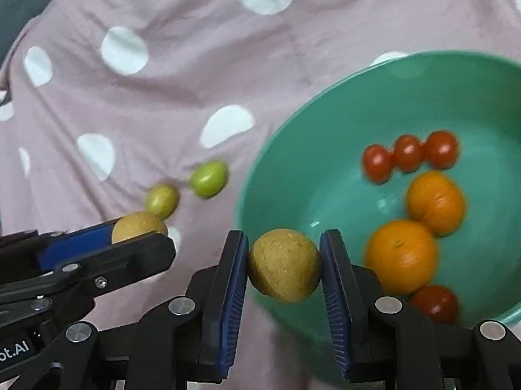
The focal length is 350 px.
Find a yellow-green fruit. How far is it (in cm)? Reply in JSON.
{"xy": [285, 266], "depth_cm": 10.5}
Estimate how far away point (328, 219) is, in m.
0.260
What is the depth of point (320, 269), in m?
0.111
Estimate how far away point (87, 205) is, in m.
0.419
